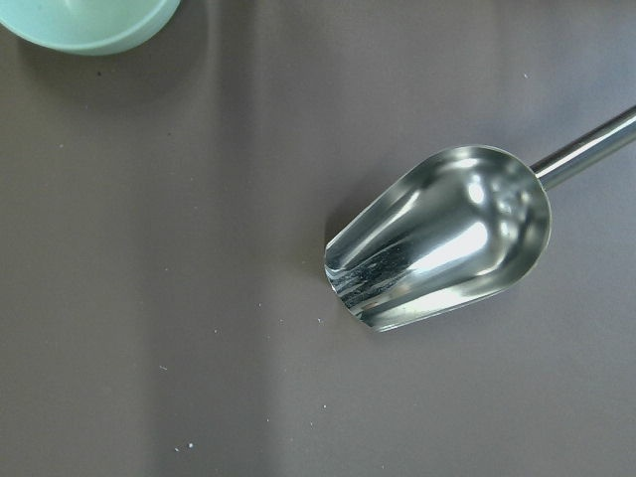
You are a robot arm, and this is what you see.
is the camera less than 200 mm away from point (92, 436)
no
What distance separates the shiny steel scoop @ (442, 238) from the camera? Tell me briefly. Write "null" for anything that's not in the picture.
About 298 mm from the camera.
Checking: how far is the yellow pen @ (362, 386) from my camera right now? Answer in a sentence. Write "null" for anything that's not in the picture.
null
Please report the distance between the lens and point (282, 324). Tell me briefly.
Roughly 329 mm from the viewpoint.
